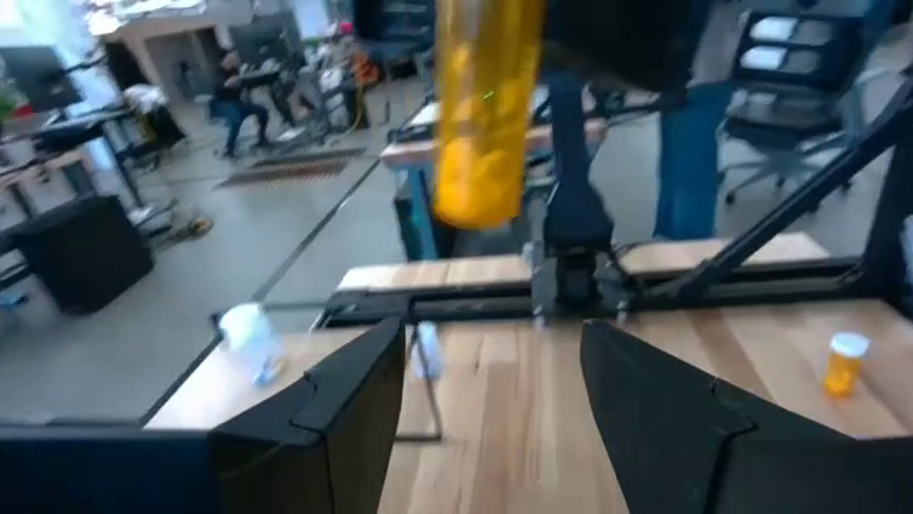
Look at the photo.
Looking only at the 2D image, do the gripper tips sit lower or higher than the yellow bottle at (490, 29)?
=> lower
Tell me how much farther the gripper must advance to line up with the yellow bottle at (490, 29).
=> 2.1 centimetres
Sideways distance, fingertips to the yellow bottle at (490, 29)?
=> 0.3 centimetres to the left
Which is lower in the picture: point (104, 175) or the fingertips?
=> the fingertips
